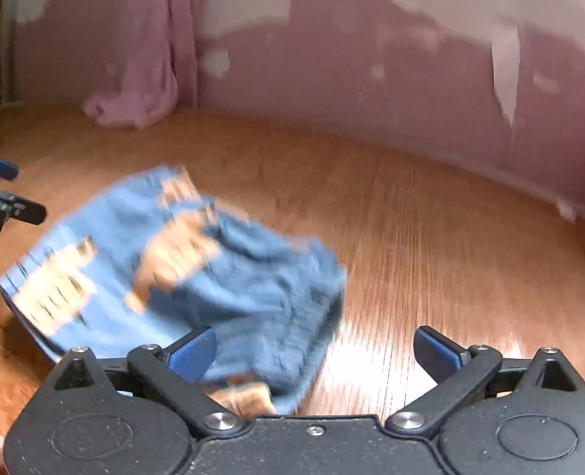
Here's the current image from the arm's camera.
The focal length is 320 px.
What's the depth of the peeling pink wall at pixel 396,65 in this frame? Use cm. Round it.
49 centimeters
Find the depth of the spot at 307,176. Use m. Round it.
0.39 meters
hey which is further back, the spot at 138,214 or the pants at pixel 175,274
the spot at 138,214
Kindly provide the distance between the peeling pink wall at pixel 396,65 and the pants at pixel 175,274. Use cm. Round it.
53 centimeters
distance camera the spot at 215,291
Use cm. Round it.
17 centimeters
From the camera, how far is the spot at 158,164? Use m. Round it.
0.37 meters
